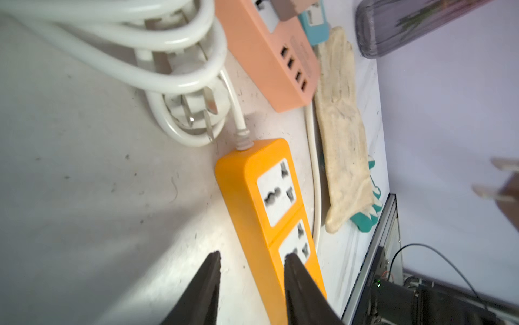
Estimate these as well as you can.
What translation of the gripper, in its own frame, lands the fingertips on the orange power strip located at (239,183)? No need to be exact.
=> 1 cm left, 3 cm up, 3 cm forward.
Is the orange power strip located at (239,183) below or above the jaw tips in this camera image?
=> Above.
